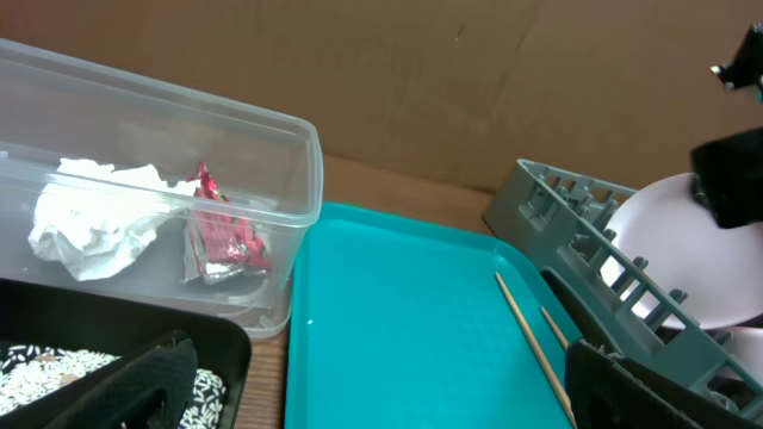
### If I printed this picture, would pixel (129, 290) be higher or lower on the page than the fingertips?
higher

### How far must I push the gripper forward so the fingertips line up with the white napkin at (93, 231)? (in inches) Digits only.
5.7

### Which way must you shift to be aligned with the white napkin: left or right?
left

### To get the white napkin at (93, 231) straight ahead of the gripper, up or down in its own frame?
down

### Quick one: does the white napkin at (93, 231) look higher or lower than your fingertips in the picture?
higher

